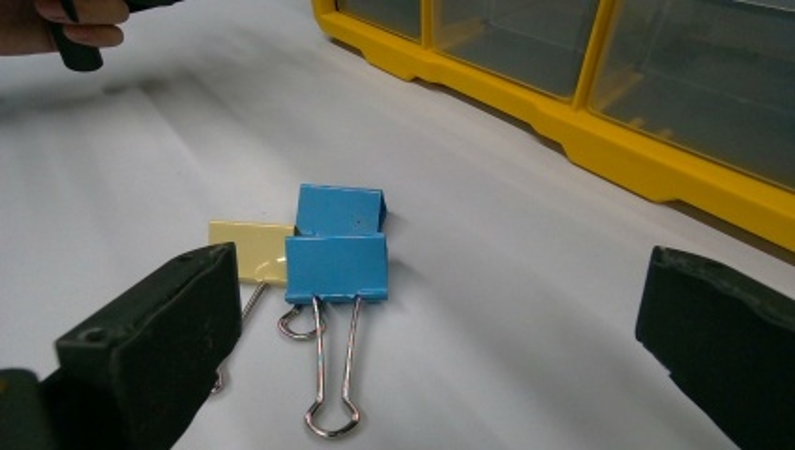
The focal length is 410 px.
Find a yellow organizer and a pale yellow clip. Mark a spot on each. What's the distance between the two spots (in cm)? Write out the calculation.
Yellow organizer: at (649, 81), depth ≈ 18.8 cm
Pale yellow clip: at (257, 239), depth ≈ 18.2 cm
Difference in the image plane ≈ 19.4 cm
Depth difference = 18.8 - 18.2 = 0.6 cm
Distance = √(difference in the image plane² + depth difference²) = √(19.4² + 0.6²) = 19.4 cm
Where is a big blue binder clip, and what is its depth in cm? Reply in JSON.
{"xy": [338, 274], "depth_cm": 16.7}
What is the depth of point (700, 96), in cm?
17.6
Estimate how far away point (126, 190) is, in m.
0.245
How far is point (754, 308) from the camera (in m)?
0.066
